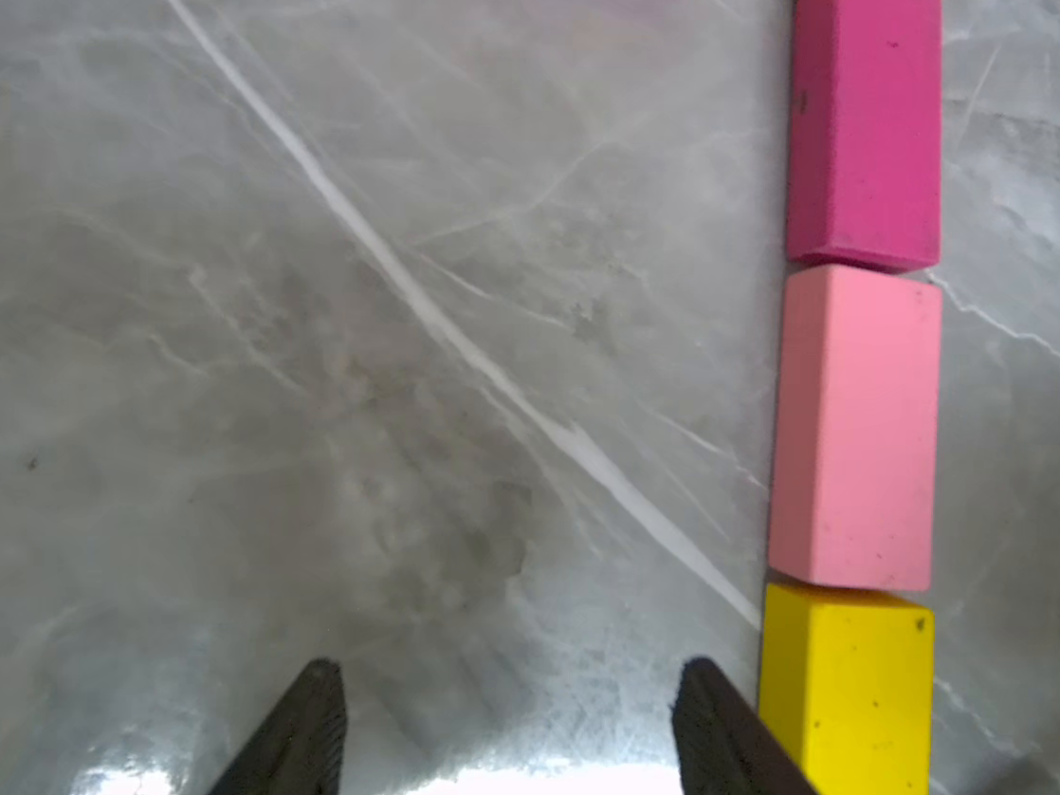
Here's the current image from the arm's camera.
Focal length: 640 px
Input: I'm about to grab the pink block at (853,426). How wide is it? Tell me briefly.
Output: Just about 33 millimeters.
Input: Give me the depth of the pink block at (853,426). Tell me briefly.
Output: Close to 130 millimeters.
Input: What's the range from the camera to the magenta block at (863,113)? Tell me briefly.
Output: Roughly 136 millimeters.
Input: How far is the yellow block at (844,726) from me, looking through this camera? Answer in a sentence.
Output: The camera is 125 millimeters from the yellow block at (844,726).
